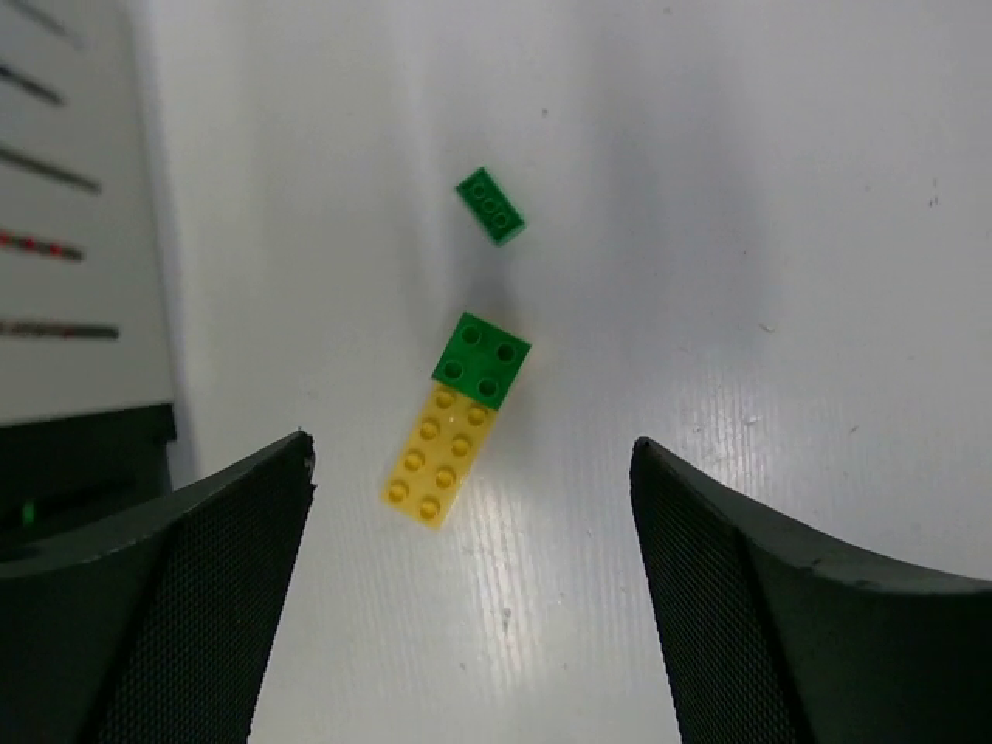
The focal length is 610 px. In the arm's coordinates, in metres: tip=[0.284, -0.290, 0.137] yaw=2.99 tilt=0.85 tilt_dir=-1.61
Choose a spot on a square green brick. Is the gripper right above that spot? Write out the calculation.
Square green brick: pixel (482, 358)
Where the gripper would land: (518, 404)
Error right in the image ≈ -0.013 m
Error up in the image ≈ 0.021 m
Image right, in the arm's axes = (cos(yaw), sin(yaw)) = (cos(2.99), sin(2.99)) = (-0.989, 0.151)
Image up, in the arm's axes = (-sin(yaw), cos(yaw)) = (-0.151, -0.989)
Move = error right · image right + error up · image up = -0.013 · (-0.989, 0.151) + 0.021 · (-0.151, -0.989) = (0.010, -0.023) m
New position = tip + move = (0.284, -0.290) + (0.010, -0.023) = (0.294, -0.313) m
Distance to move = √(0.010² + (-0.023)²) = 0.025 m
Lined up (within 0.02 m)? 0.025 ≥ 0.02, so no
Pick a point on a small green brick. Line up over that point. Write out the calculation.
Small green brick: pixel (490, 205)
Where the gripper would land: (518, 404)
Error right in the image ≈ -0.014 m
Error up in the image ≈ 0.089 m
Image right, in the arm's axes = (cos(yaw), sin(yaw)) = (cos(2.99), sin(2.99)) = (-0.989, 0.151)
Image up, in the arm's axes = (-sin(yaw), cos(yaw)) = (-0.151, -0.989)
Move = error right · image right + error up · image up = -0.014 · (-0.989, 0.151) + 0.089 · (-0.151, -0.989) = (0.000, -0.090) m
New position = tip + move = (0.284, -0.290) + (0.000, -0.090) = (0.284, -0.380) m
Distance to move = √(0.000² + (-0.090)²) = 0.090 m
Lined up before the move (within 0.02 m)? 0.090 ≥ 0.02, so no
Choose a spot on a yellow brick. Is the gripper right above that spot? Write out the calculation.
Yellow brick: pixel (440, 458)
Where the gripper would land: (518, 404)
Error right in the image ≈ -0.035 m
Error up in the image ≈ -0.025 m
Image right, in the arm's axes = (cos(yaw), sin(yaw)) = (cos(2.99), sin(2.99)) = (-0.989, 0.151)
Image up, in the arm's axes = (-sin(yaw), cos(yaw)) = (-0.151, -0.989)
Move = error right · image right + error up · image up = -0.035 · (-0.989, 0.151) + (-0.025) · (-0.151, -0.989) = (0.038, 0.019) m
New position = tip + move = (0.284, -0.290) + (0.038, 0.019) = (0.322, -0.271) m
Distance to move = √(0.038² + 0.019²) = 0.042 m
Lined up (within 0.02 m)? 0.042 ≥ 0.02, so no
